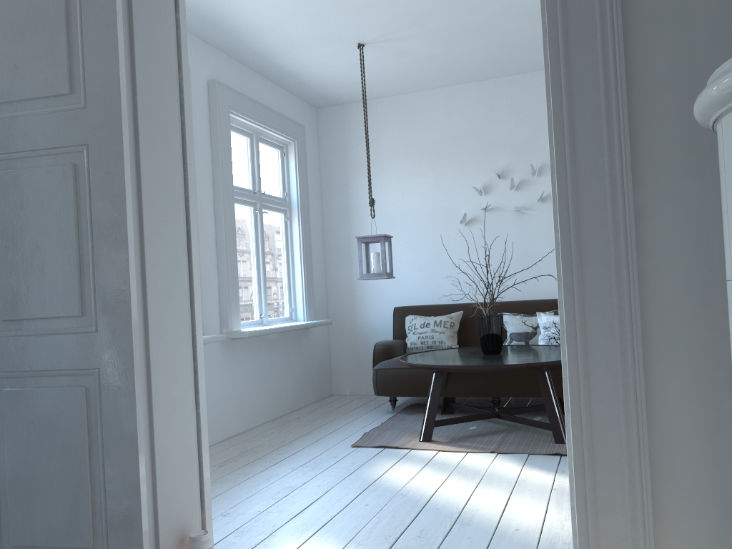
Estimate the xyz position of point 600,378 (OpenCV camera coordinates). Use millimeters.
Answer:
(571, 225, 1542)

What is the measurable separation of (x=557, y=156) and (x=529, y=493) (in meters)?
1.88

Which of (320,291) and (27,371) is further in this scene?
(320,291)

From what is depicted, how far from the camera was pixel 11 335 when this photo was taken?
208 cm

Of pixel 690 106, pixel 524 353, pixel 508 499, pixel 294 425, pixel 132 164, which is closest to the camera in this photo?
pixel 690 106

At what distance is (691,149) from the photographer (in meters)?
1.52

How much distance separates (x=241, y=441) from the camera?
4.35 meters

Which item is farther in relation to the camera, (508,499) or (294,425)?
(294,425)

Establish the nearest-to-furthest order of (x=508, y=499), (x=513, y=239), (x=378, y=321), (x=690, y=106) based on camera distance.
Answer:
(x=690, y=106)
(x=508, y=499)
(x=513, y=239)
(x=378, y=321)

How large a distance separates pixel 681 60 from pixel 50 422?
6.89 ft

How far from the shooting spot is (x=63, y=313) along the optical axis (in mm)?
2041

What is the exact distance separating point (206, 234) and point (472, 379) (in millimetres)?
2192

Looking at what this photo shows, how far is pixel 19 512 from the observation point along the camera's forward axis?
6.80 feet

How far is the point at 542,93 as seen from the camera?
5.48 meters

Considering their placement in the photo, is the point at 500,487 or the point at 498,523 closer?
the point at 498,523

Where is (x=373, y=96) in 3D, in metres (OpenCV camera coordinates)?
(0.07, -1.78, 5.94)

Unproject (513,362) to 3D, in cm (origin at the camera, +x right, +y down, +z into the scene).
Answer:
(89, 46, 381)

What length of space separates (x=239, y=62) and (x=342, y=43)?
2.76 feet

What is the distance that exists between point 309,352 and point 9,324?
3778 mm

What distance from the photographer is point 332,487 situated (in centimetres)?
318

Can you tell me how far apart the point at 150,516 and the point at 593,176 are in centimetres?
168

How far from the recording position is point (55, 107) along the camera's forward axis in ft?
6.74

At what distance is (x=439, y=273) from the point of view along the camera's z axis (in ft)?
19.1
